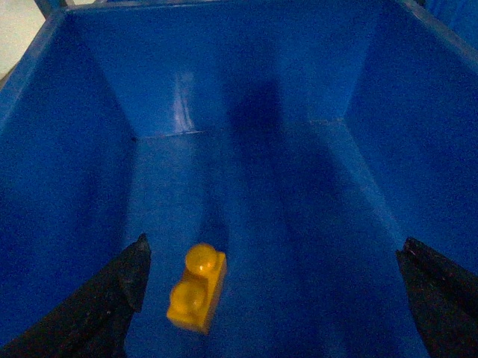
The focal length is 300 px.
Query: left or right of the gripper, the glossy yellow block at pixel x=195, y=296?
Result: left
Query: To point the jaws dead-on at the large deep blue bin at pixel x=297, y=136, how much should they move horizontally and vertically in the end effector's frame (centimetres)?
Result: right 6.5 centimetres and down 8.5 centimetres
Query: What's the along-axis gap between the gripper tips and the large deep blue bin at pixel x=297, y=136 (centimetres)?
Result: 32.7 centimetres
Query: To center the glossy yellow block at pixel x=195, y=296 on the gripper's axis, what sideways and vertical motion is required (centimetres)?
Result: left 4.8 centimetres and down 12.5 centimetres
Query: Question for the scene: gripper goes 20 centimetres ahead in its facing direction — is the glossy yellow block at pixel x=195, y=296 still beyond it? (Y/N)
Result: N
